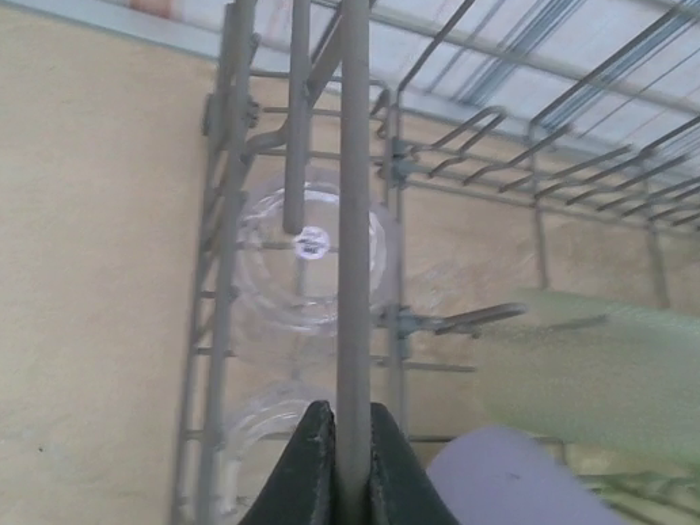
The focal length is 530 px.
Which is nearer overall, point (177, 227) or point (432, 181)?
point (177, 227)

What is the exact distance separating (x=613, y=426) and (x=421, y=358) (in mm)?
116

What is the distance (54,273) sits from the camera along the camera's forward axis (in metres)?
0.282

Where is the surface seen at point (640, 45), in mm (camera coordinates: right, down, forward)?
(217, -161, 389)

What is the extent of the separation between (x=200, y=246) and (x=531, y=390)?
0.207 metres

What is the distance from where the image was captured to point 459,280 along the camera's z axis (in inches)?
14.71

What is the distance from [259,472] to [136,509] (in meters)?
0.065

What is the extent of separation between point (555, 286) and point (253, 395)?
240mm

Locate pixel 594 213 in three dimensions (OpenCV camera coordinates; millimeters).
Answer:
(206, -41, 446)

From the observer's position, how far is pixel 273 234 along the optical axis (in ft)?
1.038

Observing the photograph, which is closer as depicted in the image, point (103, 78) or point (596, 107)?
point (103, 78)

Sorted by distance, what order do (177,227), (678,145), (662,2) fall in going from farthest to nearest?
(678,145)
(662,2)
(177,227)

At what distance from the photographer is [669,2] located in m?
0.351

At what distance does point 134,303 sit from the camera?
293mm

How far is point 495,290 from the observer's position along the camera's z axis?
1.256 ft

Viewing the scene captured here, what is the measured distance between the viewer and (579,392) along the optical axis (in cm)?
27.8

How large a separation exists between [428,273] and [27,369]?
244mm

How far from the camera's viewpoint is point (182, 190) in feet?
1.058

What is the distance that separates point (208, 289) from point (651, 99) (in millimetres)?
388

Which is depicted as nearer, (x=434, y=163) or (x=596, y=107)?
(x=434, y=163)

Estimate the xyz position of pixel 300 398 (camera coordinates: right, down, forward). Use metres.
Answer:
(-0.029, 0.078, 0.306)

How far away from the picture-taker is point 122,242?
0.300 metres

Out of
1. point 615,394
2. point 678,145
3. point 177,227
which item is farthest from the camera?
point 678,145
